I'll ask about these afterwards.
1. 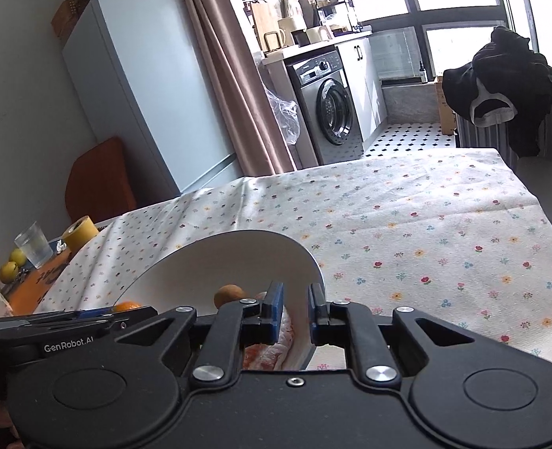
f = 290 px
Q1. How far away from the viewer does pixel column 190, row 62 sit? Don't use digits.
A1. one hundred one centimetres

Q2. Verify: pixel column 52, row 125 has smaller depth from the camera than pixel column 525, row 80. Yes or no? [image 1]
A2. no

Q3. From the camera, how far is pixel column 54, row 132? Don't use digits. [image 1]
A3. one hundred five centimetres

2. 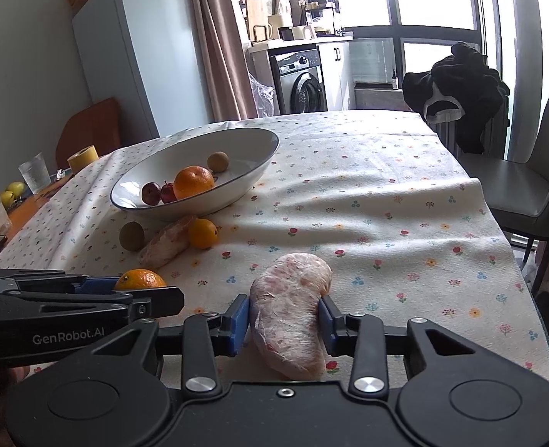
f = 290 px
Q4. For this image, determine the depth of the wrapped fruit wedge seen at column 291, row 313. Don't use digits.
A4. twelve centimetres

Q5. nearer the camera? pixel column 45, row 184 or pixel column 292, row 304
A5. pixel column 292, row 304

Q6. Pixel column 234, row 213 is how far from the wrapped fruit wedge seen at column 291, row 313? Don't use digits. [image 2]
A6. seventeen centimetres

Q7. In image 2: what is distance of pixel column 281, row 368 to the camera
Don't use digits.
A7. eleven centimetres

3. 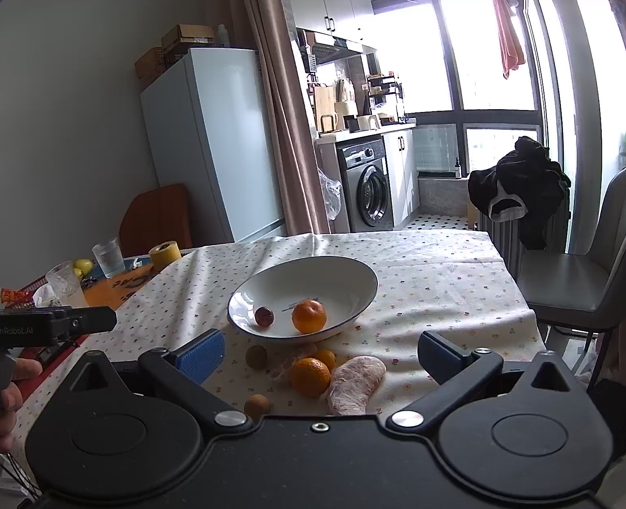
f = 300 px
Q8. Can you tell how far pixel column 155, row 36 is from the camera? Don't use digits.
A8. one hundred twenty-one centimetres

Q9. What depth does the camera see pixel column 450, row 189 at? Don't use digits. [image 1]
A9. twenty-eight centimetres

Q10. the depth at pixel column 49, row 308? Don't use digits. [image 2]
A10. nine centimetres

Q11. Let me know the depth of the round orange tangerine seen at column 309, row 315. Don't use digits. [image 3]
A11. thirty-five centimetres

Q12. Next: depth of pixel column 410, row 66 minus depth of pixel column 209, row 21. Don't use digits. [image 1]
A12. one hundred twenty-four centimetres

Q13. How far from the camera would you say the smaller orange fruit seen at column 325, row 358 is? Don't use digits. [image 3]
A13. thirty-one centimetres

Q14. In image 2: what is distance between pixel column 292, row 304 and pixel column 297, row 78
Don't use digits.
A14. one hundred ninety-two centimetres

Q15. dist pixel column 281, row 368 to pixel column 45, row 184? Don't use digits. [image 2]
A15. eighty-eight centimetres

